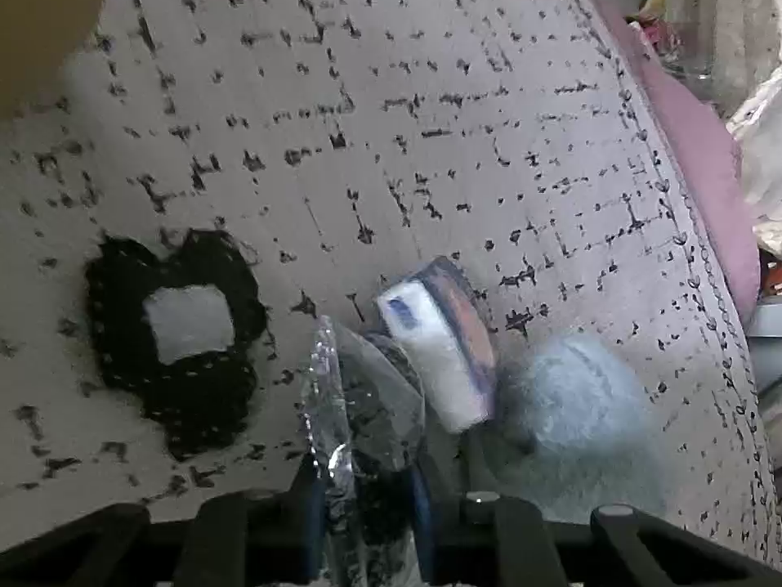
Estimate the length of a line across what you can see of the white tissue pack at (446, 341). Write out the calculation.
Actual span ≈ 5.2 cm
Edges: (410, 276), (490, 418)
Apparent span = √((490 − 410)² + (418 − 276)²) = 163 px
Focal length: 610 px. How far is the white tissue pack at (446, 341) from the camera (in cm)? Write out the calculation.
Distance = focal length × actual span ÷ apparent span = 610 × 5.2 ÷ 163 = 19.5 cm
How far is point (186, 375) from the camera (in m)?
0.175
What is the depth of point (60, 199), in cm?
17.8
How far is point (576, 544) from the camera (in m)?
0.092
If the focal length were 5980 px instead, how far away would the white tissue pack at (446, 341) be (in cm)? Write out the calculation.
Distance = focal length × actual span ÷ apparent span = 5980 × 5.2 ÷ 163 = 190.8 cm
